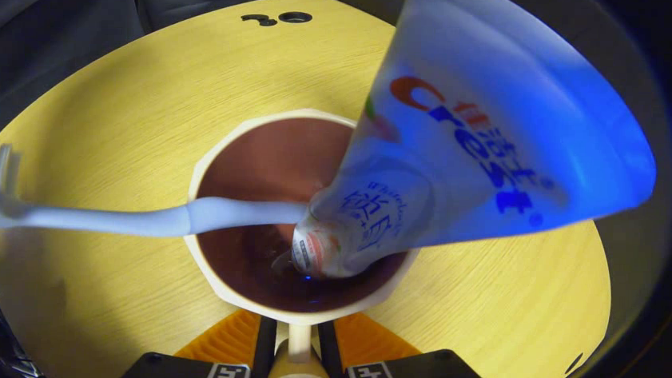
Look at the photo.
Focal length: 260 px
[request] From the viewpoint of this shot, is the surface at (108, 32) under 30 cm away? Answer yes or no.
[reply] No
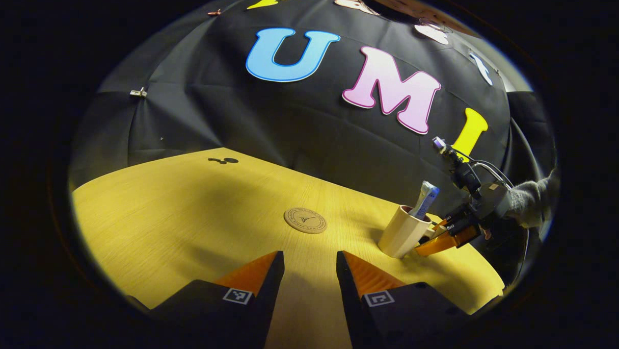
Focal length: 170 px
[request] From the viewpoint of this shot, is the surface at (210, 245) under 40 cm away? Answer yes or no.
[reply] Yes
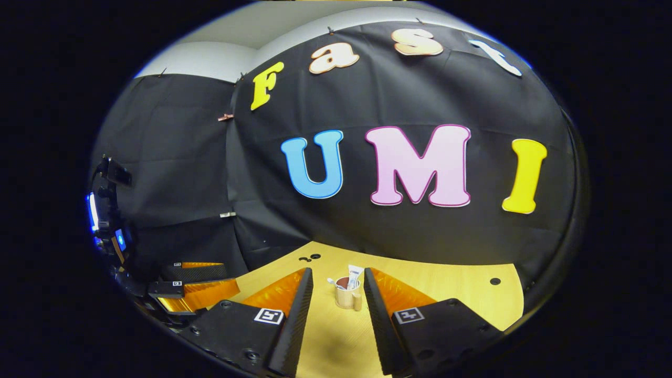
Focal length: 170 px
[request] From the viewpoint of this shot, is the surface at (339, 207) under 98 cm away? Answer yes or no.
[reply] Yes
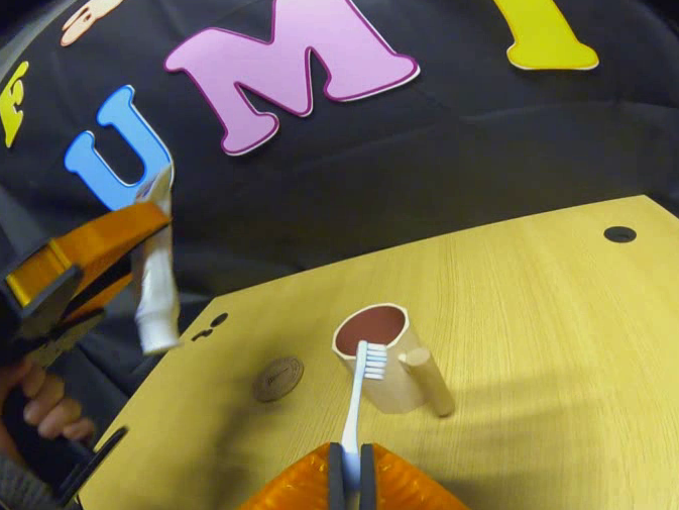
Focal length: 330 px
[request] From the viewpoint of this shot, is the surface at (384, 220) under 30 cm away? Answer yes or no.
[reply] No
